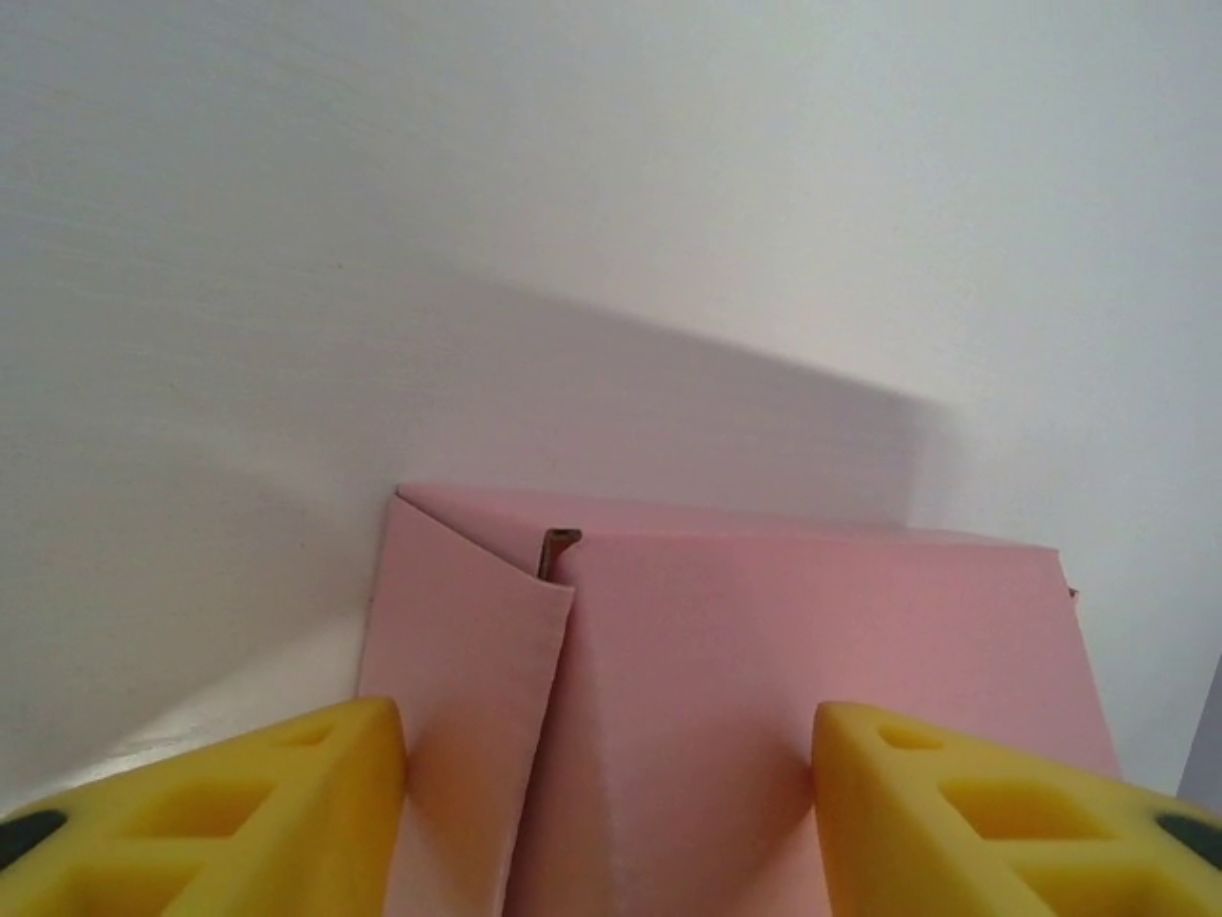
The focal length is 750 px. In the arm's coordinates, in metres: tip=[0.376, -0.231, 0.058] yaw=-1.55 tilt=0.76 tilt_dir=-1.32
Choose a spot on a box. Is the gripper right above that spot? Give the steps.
Box: at (764, 690)
Where the gripper would land: (619, 736)
Error right in the image ~ 0.014 m
Error up in the image ~ 0.006 m
Image right, in the arm's axes = (cos(yaw), sin(yaw)) = (cos(-1.55), sin(-1.55)) = (0.021, -1.000)
Image up, in the arm's axes = (-sin(yaw), cos(yaw)) = (1.000, 0.021)
Move = error right * image right + error up * image up = 0.014 * (0.021, -1.000) + 0.006 * (1.000, 0.021) = (0.006, -0.014) m
Goal = tip + move = (0.376, -0.231) + (0.006, -0.014) = (0.382, -0.245) m
Length of the move = sqrt(0.006**2 + (-0.014)**2) = 0.015 m
Lined up (within 0.02 m)? 0.015 < 0.02, so yes
